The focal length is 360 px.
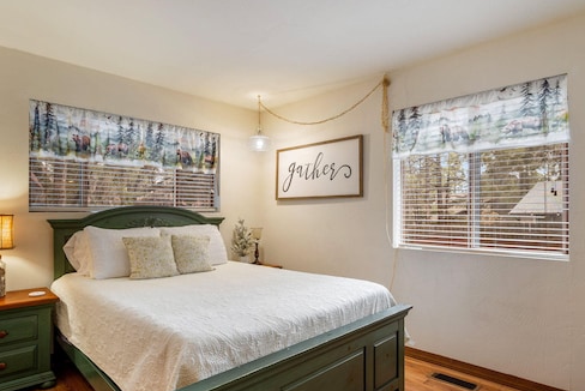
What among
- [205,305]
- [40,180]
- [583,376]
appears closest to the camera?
[205,305]

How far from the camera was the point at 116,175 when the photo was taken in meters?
3.46

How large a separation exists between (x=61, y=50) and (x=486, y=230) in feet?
12.3

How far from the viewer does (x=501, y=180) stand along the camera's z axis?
2973 millimetres

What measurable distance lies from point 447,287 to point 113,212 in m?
3.03

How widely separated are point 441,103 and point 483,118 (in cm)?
37

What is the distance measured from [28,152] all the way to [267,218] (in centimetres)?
265

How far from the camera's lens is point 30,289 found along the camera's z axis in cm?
280

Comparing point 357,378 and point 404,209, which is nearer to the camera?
point 357,378

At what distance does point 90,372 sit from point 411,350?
2.65m

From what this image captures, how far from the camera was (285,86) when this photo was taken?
3920 millimetres

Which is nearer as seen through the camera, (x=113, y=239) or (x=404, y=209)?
(x=113, y=239)

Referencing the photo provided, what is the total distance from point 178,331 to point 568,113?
2.91 m

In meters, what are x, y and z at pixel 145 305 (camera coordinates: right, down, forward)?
(-0.85, 0.63, 2.01)

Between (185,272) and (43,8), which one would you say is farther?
(185,272)

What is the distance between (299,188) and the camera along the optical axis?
4.30 metres

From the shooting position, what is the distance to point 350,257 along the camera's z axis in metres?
3.78

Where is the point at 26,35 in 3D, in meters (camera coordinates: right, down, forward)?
(-1.99, -1.20, 2.68)

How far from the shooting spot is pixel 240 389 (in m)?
1.49

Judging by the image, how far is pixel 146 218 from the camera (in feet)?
11.5

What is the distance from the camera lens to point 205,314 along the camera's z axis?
1.83 metres

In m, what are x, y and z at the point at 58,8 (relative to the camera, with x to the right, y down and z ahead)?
(-1.53, -1.21, 2.35)

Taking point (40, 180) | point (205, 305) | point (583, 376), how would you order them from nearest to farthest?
point (205, 305) < point (583, 376) < point (40, 180)
